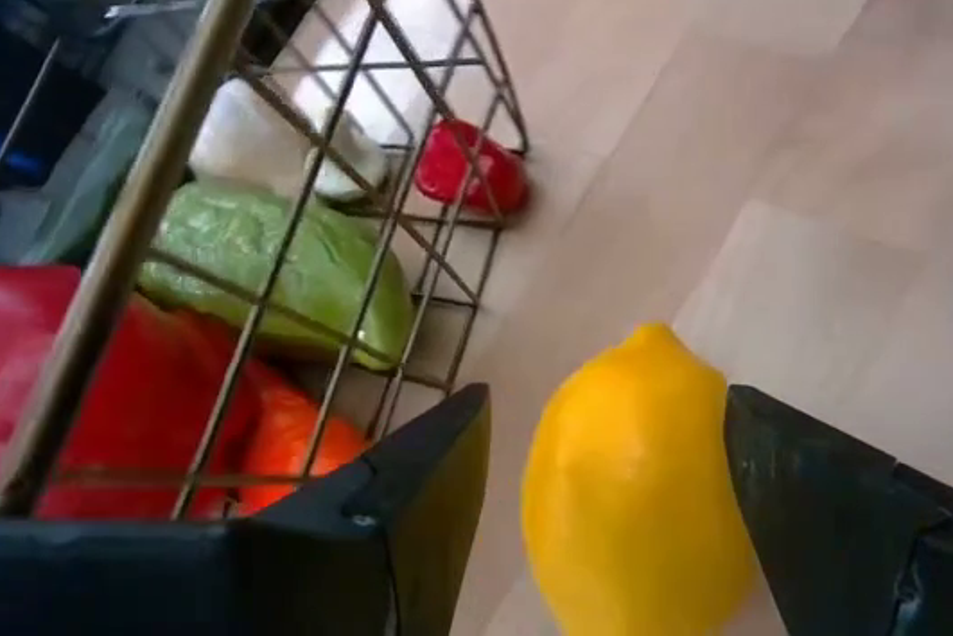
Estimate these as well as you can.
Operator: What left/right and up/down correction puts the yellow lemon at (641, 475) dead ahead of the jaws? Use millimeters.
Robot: 7 millimetres right and 6 millimetres down
